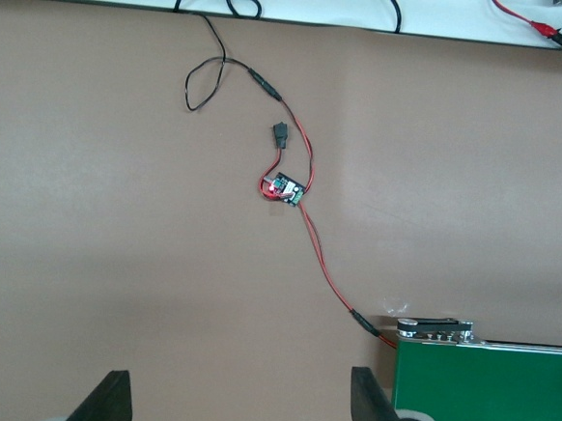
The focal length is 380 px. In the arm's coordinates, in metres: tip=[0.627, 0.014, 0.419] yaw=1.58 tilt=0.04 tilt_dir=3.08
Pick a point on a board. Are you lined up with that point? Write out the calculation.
Board: at (285, 188)
Going straight down, the gripper lands at: (260, 262)
Gap right in the picture ~ 0.041 m
Gap up in the picture ~ 0.114 m
Picture right, in the arm's axes = (cos(yaw), sin(yaw)) = (cos(1.58), sin(1.58)) = (-0.009, 1.000)
Picture up, in the arm's axes = (-sin(yaw), cos(yaw)) = (-1.000, -0.009)
Move = gap right * picture right + gap up * picture up = 0.041 * (-0.009, 1.000) + 0.114 * (-1.000, -0.009) = (-0.114, 0.040) m
Goal = tip + move = (0.627, 0.014) + (-0.114, 0.040) = (0.513, 0.054) m
Distance to move = sqrt((-0.114)**2 + 0.040**2) = 0.121 m
Lined up (within 0.02 m)? 0.121 >= 0.02, so no
